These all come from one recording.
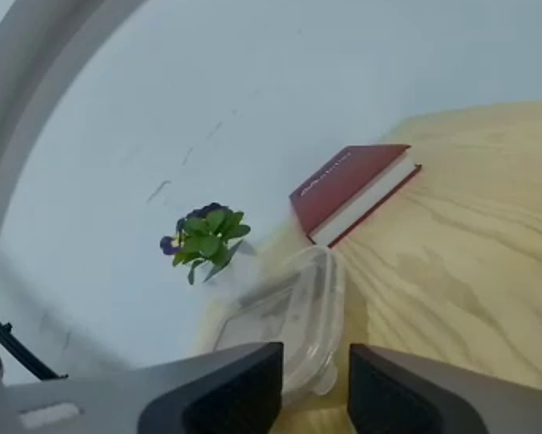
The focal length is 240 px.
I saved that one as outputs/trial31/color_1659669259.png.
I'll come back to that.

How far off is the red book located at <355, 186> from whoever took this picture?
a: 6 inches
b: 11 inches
b
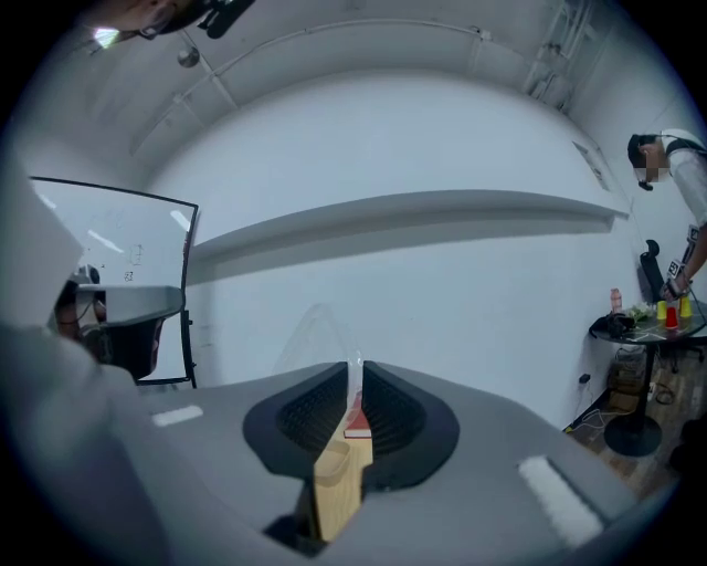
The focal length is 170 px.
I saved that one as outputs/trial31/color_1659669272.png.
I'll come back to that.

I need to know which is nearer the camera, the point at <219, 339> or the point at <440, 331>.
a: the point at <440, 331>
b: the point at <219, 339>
a
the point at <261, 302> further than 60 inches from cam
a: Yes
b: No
b
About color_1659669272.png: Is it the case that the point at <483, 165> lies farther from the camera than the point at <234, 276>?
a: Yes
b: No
b
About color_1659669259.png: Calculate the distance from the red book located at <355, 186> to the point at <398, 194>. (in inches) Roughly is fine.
2 inches.
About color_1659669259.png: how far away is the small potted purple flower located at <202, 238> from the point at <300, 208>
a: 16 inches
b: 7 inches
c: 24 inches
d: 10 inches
b
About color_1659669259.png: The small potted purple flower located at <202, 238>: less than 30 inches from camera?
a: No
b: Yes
b
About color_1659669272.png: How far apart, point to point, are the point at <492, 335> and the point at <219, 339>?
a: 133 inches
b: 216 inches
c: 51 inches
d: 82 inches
c
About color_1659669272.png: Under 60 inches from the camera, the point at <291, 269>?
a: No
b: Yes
b
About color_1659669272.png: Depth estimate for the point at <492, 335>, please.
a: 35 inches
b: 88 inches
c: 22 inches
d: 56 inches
c
